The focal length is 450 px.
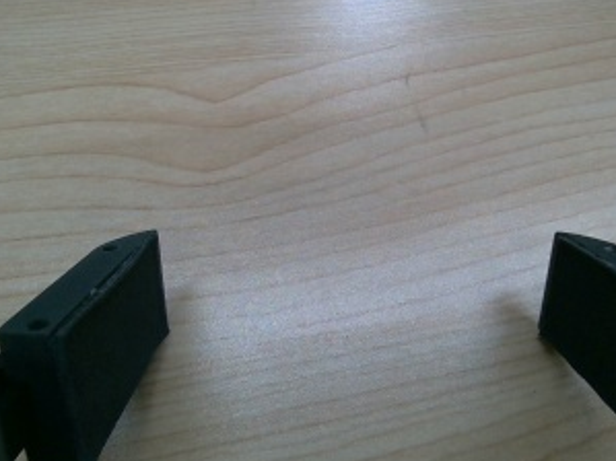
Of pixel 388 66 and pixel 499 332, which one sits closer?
pixel 499 332

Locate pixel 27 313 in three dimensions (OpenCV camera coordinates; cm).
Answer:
(-3.9, 1.2, 6.3)

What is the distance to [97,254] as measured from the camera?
80 millimetres

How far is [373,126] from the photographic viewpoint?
0.416 feet

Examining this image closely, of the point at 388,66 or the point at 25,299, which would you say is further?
the point at 388,66

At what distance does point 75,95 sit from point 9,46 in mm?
34

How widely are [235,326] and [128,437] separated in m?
0.03

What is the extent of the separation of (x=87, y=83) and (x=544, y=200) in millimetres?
135

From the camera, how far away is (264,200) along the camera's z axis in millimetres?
116

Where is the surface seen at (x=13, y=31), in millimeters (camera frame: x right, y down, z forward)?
(-97, -66, 147)

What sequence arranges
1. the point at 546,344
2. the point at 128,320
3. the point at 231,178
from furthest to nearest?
the point at 231,178, the point at 546,344, the point at 128,320

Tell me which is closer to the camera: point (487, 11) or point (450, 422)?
point (450, 422)

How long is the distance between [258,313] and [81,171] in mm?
64

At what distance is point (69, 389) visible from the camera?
0.200ft

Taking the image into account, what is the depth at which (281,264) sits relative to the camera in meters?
0.11

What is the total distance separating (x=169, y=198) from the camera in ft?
0.38

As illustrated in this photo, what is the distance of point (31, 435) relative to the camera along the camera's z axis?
0.06 meters

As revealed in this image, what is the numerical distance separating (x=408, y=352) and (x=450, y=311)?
0.01 meters

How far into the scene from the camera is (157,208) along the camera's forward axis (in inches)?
4.54

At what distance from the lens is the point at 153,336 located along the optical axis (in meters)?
0.09

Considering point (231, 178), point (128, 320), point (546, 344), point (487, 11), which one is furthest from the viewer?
point (487, 11)

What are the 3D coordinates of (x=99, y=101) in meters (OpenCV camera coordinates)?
(-0.061, -0.038, 0.132)

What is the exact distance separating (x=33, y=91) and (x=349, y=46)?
0.319 feet
